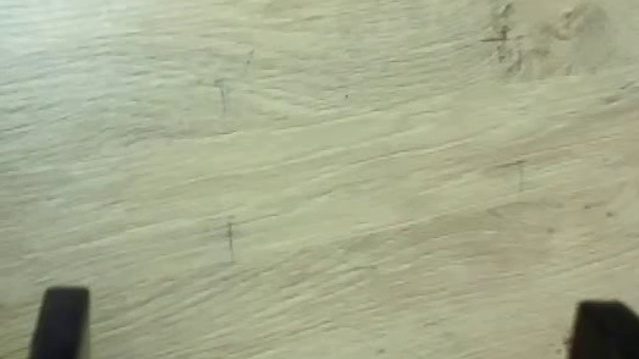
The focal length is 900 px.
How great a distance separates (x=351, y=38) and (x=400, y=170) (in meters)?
0.068

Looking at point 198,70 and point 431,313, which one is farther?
point 431,313

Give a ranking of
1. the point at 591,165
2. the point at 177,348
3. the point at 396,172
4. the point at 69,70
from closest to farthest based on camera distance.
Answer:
the point at 69,70
the point at 177,348
the point at 396,172
the point at 591,165

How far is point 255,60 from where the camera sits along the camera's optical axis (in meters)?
0.402

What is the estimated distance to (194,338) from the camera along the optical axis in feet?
1.337

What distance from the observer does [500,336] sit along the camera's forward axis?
0.486m

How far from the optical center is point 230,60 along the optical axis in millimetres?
397

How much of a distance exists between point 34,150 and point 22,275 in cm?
5.4

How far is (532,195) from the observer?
48.1 centimetres

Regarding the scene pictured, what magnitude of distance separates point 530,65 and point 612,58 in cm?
4.8

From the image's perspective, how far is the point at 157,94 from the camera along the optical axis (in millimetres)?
383

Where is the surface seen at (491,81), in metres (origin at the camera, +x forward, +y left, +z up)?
(0.460, -0.080, 0.046)

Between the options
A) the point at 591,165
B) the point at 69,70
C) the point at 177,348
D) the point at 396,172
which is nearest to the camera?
the point at 69,70

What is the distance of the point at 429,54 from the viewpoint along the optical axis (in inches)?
17.41

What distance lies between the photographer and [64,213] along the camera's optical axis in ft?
1.217

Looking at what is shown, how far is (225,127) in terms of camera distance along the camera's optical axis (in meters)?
0.400

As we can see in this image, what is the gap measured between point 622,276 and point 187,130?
0.849 ft

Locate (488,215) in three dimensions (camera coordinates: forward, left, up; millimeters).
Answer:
(471, -81, -19)

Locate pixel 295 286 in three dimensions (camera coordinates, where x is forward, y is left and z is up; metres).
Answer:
(0.428, 0.012, -0.051)

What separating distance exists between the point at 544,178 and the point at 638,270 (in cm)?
8.3

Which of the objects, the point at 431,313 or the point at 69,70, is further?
the point at 431,313

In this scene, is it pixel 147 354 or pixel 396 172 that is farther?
pixel 396 172

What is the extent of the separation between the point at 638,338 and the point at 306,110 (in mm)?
278
